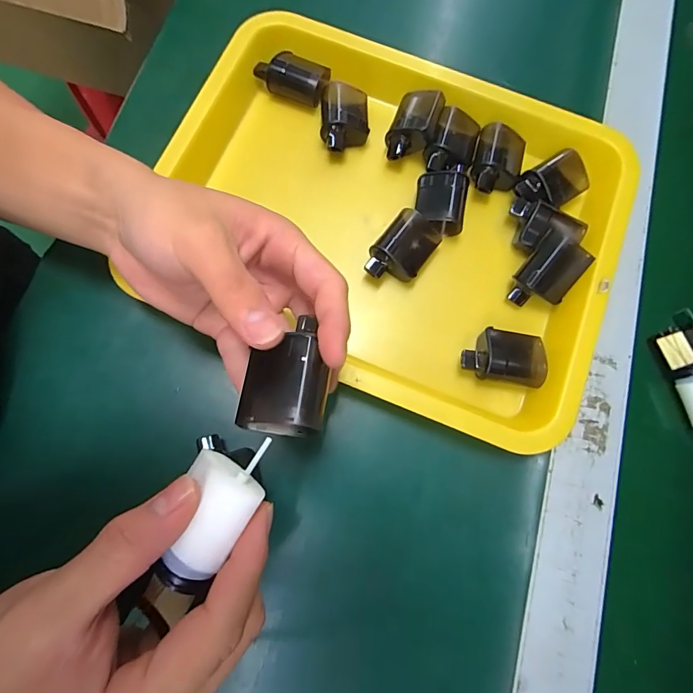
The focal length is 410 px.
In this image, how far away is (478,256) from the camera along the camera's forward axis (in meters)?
0.316

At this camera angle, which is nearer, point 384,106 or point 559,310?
point 559,310

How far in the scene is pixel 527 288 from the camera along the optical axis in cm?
29.2

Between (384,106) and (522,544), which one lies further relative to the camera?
(384,106)

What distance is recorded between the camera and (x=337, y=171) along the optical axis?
12.97 inches

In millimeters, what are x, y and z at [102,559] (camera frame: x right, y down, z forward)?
(-81, 71, 135)

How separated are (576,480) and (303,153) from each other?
323 millimetres

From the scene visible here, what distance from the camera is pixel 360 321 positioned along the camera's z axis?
0.300 meters

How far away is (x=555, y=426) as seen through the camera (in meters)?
0.260

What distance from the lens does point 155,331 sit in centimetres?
29.3

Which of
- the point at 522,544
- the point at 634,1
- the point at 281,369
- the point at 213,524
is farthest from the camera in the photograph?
the point at 634,1

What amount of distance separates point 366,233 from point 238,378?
17.3cm

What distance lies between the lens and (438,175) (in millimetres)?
307

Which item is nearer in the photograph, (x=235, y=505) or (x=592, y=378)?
(x=235, y=505)

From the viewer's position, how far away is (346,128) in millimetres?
318

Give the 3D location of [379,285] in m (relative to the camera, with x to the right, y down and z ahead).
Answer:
(0.025, -0.046, 0.305)

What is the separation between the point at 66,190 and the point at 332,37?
240 mm

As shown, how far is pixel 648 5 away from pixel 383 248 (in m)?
0.449

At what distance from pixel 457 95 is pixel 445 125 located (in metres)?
0.024

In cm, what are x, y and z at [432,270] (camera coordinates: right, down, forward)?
(6.6, -5.8, 31.1)

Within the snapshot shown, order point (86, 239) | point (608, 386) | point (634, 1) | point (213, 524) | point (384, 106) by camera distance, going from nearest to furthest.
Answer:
point (213, 524), point (86, 239), point (608, 386), point (384, 106), point (634, 1)

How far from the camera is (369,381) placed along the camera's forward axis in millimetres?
262

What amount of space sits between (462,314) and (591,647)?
0.230m
